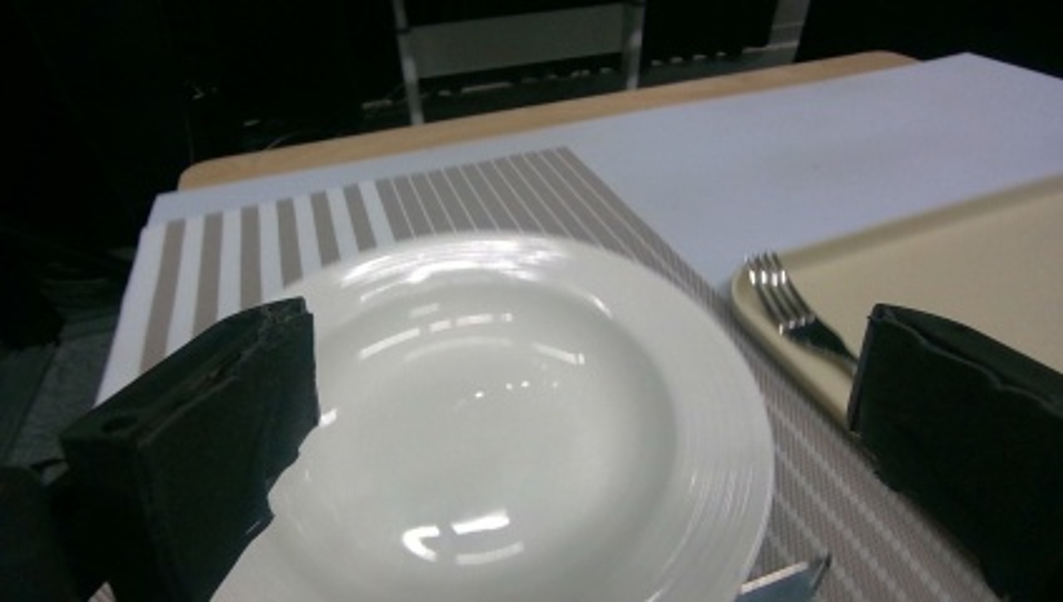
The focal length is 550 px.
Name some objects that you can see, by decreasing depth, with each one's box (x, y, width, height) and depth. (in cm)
1. metal chair: [391, 0, 253, 125], 158.9 cm
2. striped placemat: [100, 148, 895, 454], 31.2 cm
3. beige tray: [732, 176, 331, 248], 30.4 cm
4. silver fork: [745, 251, 112, 125], 27.8 cm
5. white plate: [216, 233, 556, 369], 22.6 cm

